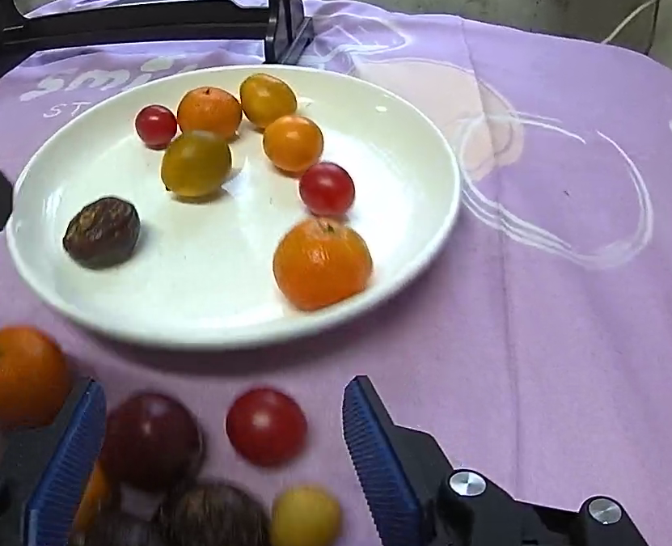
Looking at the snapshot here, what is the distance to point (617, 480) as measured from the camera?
0.18 meters

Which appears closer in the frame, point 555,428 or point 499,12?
point 555,428

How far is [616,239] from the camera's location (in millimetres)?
267

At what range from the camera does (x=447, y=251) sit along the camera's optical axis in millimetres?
265

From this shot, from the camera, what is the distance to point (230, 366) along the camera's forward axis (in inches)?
8.42

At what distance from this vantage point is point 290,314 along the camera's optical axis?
227 mm

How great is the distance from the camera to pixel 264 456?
17.3cm

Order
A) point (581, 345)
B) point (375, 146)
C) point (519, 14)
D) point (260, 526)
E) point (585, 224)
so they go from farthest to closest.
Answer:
point (519, 14) → point (375, 146) → point (585, 224) → point (581, 345) → point (260, 526)

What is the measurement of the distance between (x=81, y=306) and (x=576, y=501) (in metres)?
0.23

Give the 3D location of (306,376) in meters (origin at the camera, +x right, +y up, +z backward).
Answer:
(-0.012, -0.045, -0.213)

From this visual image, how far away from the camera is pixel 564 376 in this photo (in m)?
0.21

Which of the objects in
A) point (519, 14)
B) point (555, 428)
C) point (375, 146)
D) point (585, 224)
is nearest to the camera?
point (555, 428)

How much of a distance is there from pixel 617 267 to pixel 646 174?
0.359 ft

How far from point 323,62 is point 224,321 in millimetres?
297

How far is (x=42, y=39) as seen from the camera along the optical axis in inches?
16.91

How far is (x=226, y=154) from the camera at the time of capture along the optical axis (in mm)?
279

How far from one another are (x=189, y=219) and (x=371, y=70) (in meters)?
0.22

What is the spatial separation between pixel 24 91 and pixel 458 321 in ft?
1.47

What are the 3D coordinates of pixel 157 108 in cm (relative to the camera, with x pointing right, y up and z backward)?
(-11.8, 11.3, -31.0)

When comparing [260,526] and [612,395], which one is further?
[612,395]

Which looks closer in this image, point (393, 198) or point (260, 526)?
point (260, 526)

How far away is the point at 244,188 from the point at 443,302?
135 millimetres

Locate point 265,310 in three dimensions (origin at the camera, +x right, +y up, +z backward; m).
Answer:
(-0.032, -0.017, -0.229)
